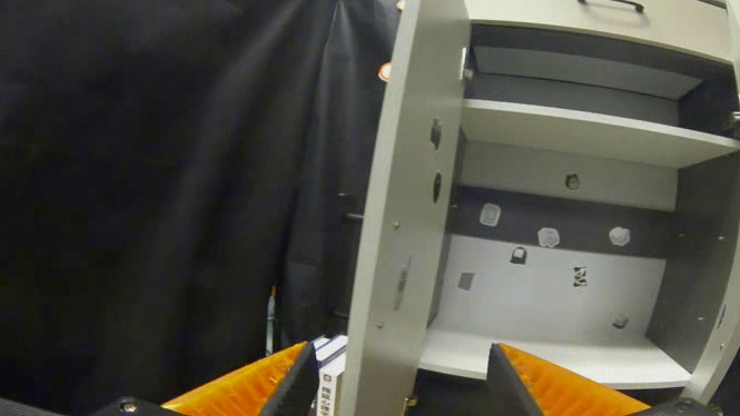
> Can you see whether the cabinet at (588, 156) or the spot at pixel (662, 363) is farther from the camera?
the cabinet at (588, 156)
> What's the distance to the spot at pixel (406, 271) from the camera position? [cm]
34 cm
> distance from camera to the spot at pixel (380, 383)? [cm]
32 cm
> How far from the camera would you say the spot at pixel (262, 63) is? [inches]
28 in
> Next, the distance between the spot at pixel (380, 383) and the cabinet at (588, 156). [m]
0.63 m
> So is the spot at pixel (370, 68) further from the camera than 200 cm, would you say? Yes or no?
no
